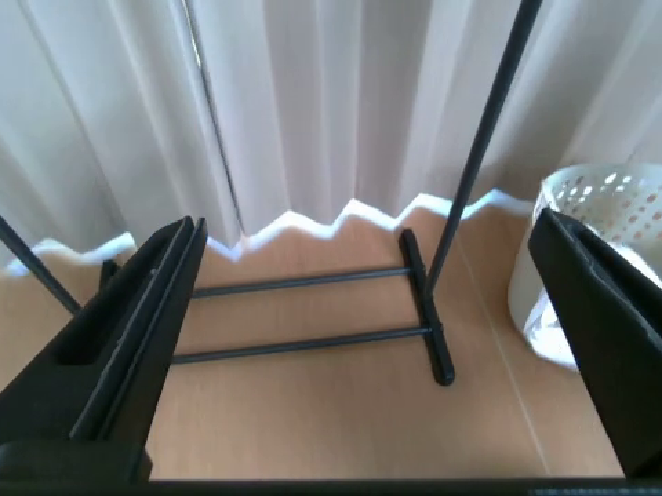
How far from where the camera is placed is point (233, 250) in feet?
3.937

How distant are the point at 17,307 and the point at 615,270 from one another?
1.284 metres

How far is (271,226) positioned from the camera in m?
1.204

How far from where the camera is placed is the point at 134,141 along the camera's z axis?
89.5 centimetres

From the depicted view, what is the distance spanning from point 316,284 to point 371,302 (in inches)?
5.70

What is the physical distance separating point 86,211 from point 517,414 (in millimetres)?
1058

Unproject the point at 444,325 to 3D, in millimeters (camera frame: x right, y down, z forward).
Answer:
(271, 184, 1077)

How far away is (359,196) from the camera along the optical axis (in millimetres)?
1219

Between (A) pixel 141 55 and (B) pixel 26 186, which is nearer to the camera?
(A) pixel 141 55

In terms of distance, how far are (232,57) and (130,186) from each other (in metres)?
0.367

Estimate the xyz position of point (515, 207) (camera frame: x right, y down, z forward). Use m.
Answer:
(0.529, -0.118, 1.295)

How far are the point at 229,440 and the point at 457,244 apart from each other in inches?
29.09

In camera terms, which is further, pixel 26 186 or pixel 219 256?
pixel 219 256

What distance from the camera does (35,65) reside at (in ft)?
2.421

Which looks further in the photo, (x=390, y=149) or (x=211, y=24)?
(x=390, y=149)

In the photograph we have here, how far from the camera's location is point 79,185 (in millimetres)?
975

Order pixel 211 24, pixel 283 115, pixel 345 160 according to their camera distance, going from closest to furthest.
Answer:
pixel 211 24 < pixel 283 115 < pixel 345 160

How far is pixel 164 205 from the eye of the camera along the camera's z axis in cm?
105.7

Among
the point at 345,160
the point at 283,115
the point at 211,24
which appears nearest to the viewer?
the point at 211,24

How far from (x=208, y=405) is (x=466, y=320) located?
2.034 ft

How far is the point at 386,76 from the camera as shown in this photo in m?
0.900

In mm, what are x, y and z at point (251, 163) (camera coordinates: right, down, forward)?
(-171, -185, 985)

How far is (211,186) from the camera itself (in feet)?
3.243
